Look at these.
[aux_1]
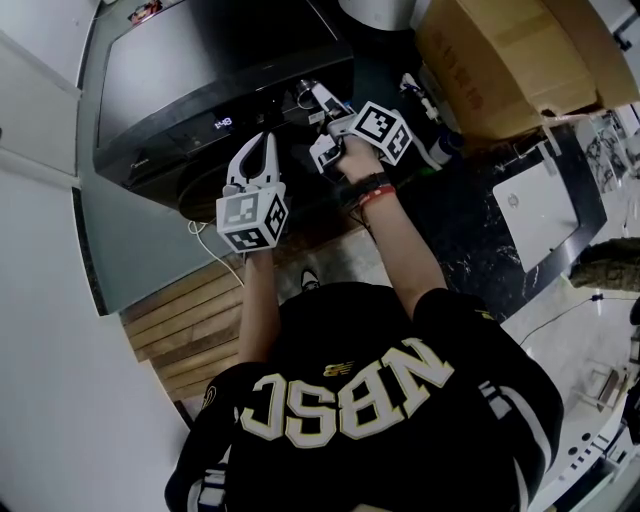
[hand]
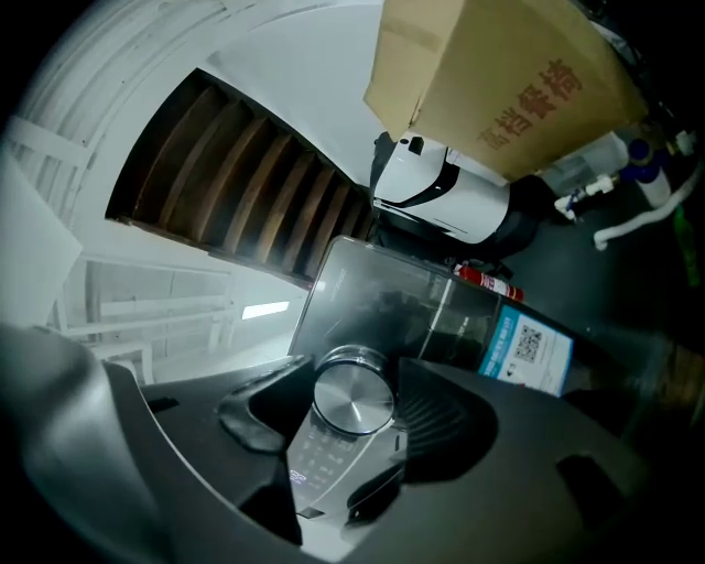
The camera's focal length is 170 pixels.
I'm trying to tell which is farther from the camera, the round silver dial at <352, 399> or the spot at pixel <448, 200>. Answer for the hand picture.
spot at pixel <448, 200>
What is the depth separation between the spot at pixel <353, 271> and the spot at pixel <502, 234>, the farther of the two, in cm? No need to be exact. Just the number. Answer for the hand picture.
64
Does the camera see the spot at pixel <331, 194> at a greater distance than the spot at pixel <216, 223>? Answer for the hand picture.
Yes.
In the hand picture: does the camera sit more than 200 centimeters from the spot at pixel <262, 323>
Yes.
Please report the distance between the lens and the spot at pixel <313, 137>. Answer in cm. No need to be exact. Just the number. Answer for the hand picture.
126
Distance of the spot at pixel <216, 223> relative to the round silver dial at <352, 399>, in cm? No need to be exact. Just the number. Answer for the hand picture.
151
